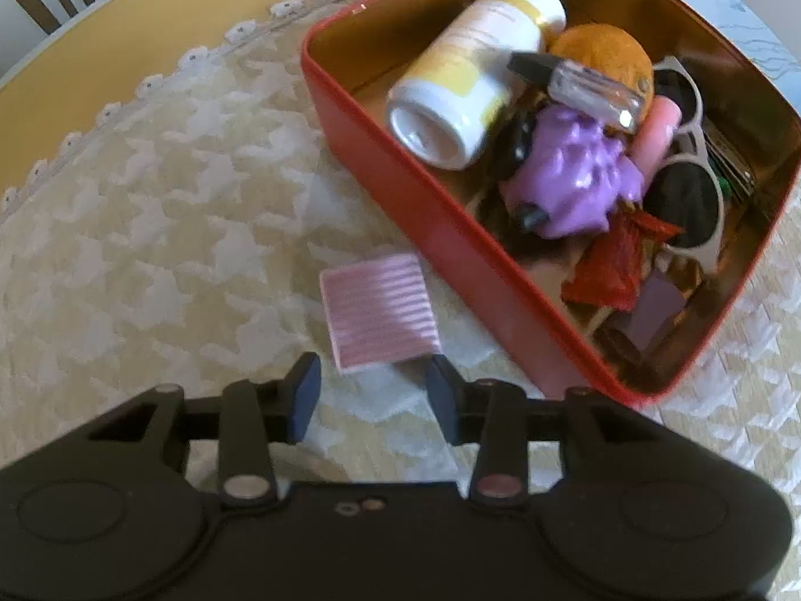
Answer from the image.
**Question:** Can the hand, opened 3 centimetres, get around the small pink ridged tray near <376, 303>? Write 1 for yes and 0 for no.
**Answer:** 0

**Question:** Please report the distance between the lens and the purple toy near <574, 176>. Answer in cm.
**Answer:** 13.4 centimetres

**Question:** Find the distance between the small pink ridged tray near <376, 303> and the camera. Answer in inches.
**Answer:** 6.9 inches

